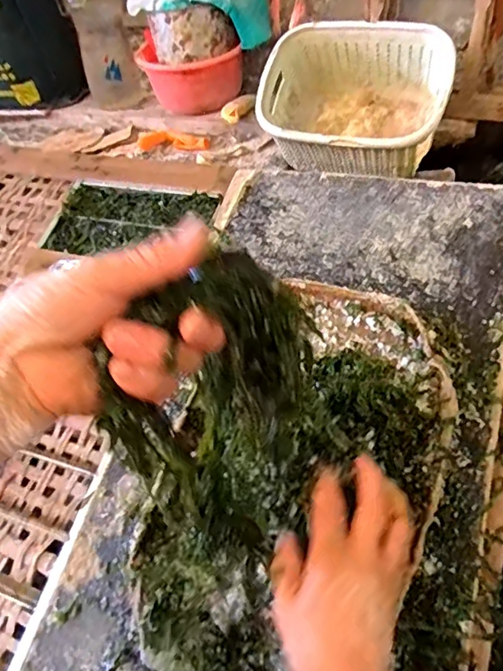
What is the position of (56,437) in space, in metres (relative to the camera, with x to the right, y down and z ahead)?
(-0.218, 0.114, 0.574)

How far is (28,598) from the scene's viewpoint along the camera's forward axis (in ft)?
1.638

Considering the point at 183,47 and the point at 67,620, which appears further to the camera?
the point at 183,47

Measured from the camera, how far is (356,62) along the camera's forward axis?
0.736 m

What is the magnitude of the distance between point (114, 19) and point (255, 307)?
0.869m

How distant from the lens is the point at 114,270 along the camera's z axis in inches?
9.07

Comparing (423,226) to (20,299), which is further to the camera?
(423,226)

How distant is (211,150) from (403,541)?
0.673m

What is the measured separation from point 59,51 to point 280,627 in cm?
105.1

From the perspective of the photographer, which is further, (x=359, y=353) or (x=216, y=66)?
(x=216, y=66)

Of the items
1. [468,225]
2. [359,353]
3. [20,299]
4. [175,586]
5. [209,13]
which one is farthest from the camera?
[209,13]

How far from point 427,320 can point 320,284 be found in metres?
0.113

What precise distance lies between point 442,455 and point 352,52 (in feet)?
1.920

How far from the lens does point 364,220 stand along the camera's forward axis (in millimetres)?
575

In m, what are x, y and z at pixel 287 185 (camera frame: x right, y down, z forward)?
(0.045, -0.186, 0.630)

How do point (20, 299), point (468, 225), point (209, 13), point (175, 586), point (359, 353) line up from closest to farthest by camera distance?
point (20, 299), point (175, 586), point (359, 353), point (468, 225), point (209, 13)

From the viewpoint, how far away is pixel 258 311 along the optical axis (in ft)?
0.873

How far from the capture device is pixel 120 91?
93.7 centimetres

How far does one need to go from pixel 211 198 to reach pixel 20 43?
1.769 feet

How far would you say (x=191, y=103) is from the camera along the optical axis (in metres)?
0.869

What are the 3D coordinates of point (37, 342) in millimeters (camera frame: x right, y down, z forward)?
(-95, 3, 228)

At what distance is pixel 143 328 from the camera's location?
23.5 centimetres

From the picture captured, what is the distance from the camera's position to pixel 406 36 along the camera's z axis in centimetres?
66.8
